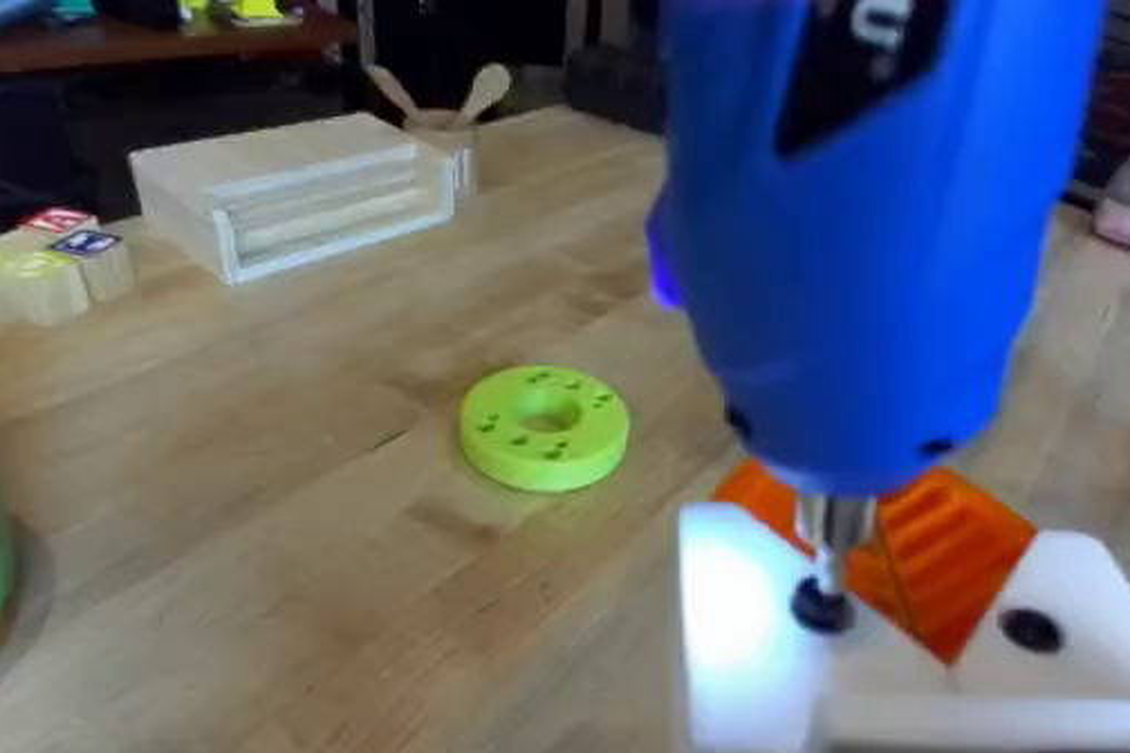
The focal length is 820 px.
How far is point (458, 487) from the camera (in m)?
0.411
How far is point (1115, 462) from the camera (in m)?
0.504
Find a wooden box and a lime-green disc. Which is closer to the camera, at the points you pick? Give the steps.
Wooden box: at (294, 200), depth ≈ 57.1 cm
Lime-green disc: at (543, 426), depth ≈ 45.0 cm
Comparison: 45.0 < 57.1
Closer: lime-green disc
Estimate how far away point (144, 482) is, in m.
0.388
